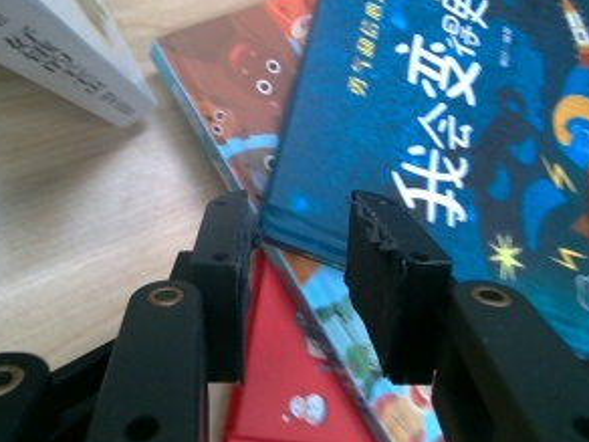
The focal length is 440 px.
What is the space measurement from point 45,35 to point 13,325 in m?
0.091

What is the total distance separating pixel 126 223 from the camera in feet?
0.484

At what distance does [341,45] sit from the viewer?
0.168 m

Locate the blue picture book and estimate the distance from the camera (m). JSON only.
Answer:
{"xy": [523, 132], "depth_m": 0.200}

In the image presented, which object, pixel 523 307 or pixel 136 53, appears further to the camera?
pixel 136 53

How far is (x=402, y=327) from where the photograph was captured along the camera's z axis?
0.082 meters

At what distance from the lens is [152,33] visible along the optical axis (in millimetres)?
167

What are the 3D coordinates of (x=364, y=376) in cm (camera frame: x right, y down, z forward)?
(2.3, 5.3, 15.1)

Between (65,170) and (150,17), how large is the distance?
0.072 m

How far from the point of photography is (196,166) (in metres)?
0.163

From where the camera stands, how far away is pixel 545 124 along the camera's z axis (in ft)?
0.680

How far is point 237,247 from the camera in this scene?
0.083m

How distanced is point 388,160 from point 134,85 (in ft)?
0.304

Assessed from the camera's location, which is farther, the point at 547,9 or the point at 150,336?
the point at 547,9

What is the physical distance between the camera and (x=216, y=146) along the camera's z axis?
0.480 ft

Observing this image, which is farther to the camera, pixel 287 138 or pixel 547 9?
pixel 547 9

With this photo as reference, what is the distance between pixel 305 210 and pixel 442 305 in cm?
7.2

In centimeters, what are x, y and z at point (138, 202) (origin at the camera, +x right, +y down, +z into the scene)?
(-5.6, -0.6, 15.1)
